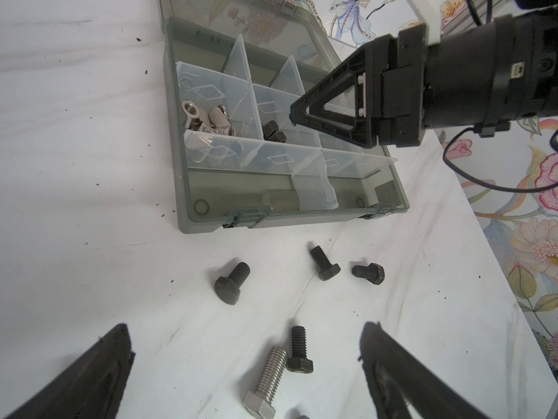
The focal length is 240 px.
- fingers to the black screws located at (299, 350) forward along the gripper's pointing direction: 2.8 inches
- fingers to the silver bolts located at (268, 377) forward along the gripper's pointing direction: 1.9 inches
- the silver bolts located at (268, 377) lateral offset from jaws: 0.8 inches to the right
- lateral correction for the black screws located at (299, 350): right
